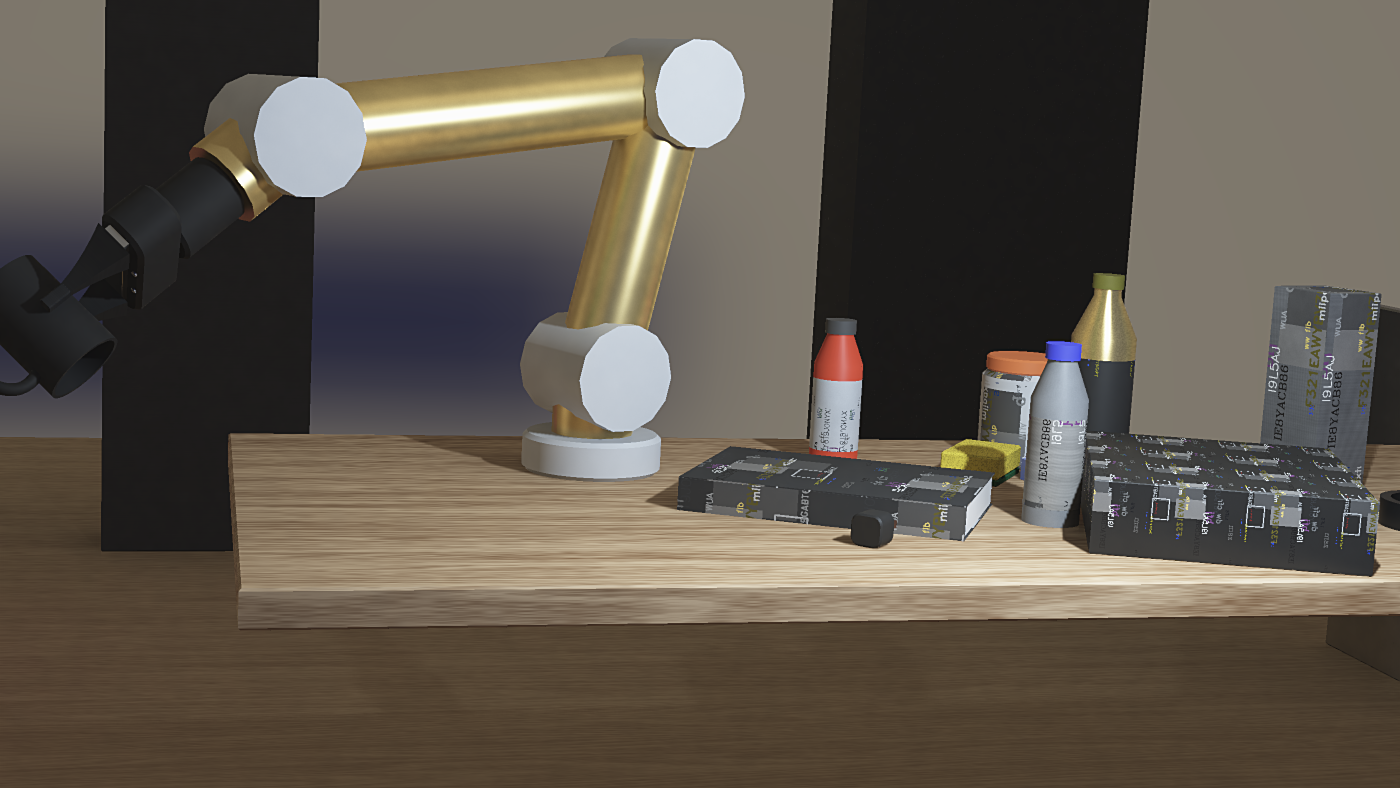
The direct distance between the sponge at (984, 458) and the book at (836, 491) works out to 0.26 m.
Of the plug at (872, 528) and the bottle at (836, 392), nearest the camera position is the plug.
In this photo, of the sponge at (984, 458) and the point at (571, 576), the one closer to the camera is the point at (571, 576).
Of the point at (201, 271) and the book at (836, 491), the one with the larger depth is the point at (201, 271).
Of the point at (607, 443) and the point at (1255, 774), the one nearer the lens is the point at (607, 443).
Measured point to point, the bottle at (836, 392) and the plug at (872, 528) are 0.36 m apart.
From where the picture was taken, the point at (1137, 477) is about 1.65 m away.
